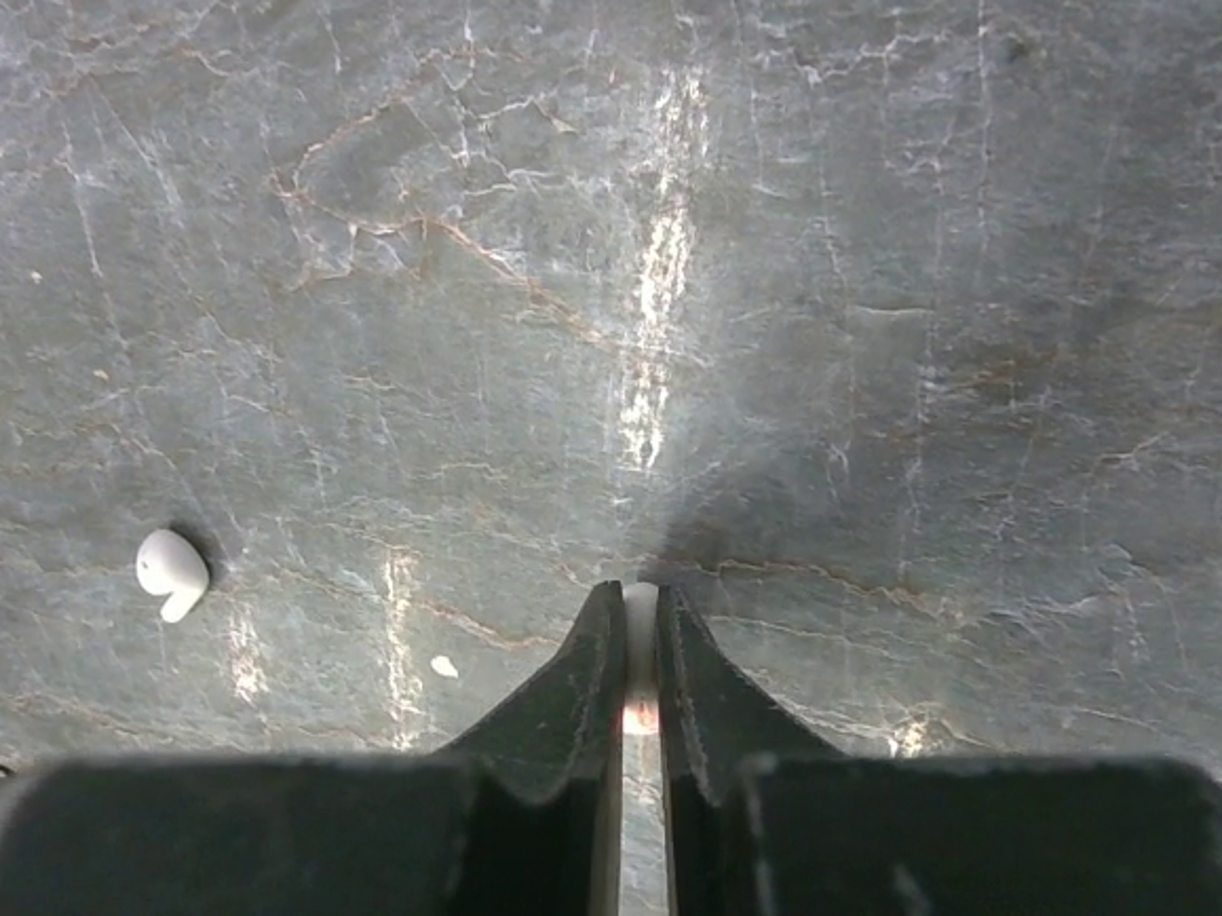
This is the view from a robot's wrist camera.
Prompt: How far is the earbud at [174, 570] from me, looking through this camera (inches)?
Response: Roughly 8.2 in from the viewpoint.

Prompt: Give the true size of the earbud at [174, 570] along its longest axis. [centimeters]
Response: Probably 2.1 cm.

